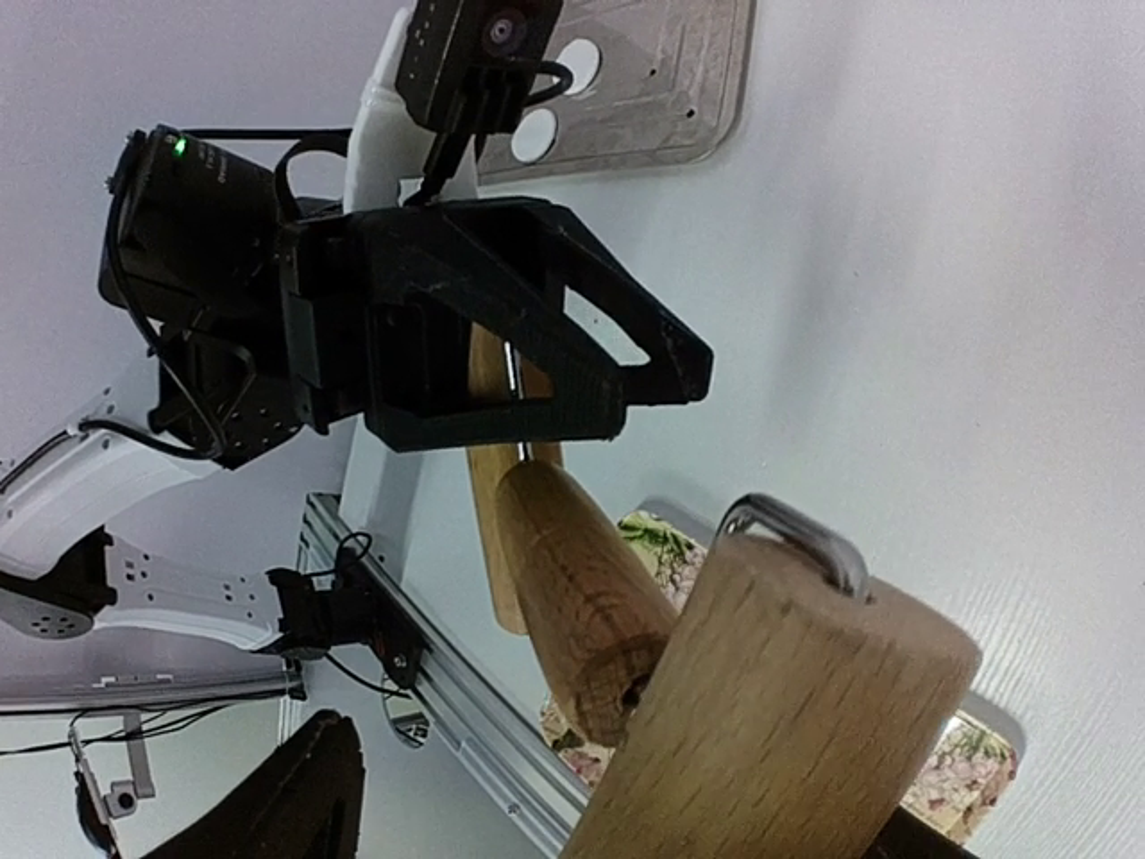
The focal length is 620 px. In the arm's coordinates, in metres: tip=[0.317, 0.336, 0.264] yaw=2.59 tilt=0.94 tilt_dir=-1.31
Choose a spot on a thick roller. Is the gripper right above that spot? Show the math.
Thick roller: at (788, 716)
Where the gripper would land: (920, 572)
Gap right in the image ≈ 0.044 m (measured parallel to the ground, though from here the point appears left of the landing spot)
Gap up in the image ≈ 0.018 m (measured parallel to the ground, though from here the point appears below the landing spot)
Image right, in the arm's axes = (cos(yaw), sin(yaw)) = (cos(2.59), sin(2.59)) = (-0.852, 0.524)
Image up, in the arm's axes = (-sin(yaw), cos(yaw)) = (-0.524, -0.852)
Move = gap right * image right + gap up * image up = 0.044 * (-0.852, 0.524) + 0.018 * (-0.524, -0.852) = (-0.047, 0.008) m
Goal = tip + move = (0.317, 0.336) + (-0.047, 0.008) = (0.270, 0.344) m
Length of the move = sqrt((-0.047)^2 + 0.008^2) = 0.048 m
Lined up (within 0.02 m)? 0.048 >= 0.02, so no
